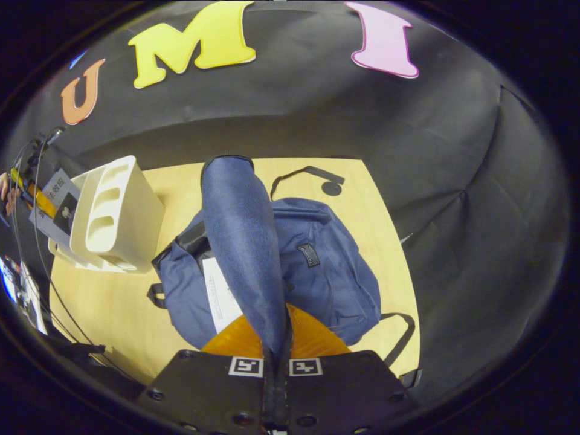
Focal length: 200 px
Is the white-covered book @ [220, 296] located more distant from the camera compared to the spot at pixel [153, 176]?
[a] Yes [b] No
[b] No
Work out how far the blue schoolbag @ [326, 272] is from the white-covered book @ [220, 296].
[a] 18.9 cm [b] 40.3 cm
[a] 18.9 cm
Tell me the distance from the viewpoint to the blue schoolbag @ [326, 272].
[a] 21.2 cm [b] 33.5 cm
[b] 33.5 cm
Depth comparison between the spot at pixel [182, 154] and the spot at pixel [200, 108]: which is farther?
[a] the spot at pixel [182, 154] [b] the spot at pixel [200, 108]
[a] the spot at pixel [182, 154]
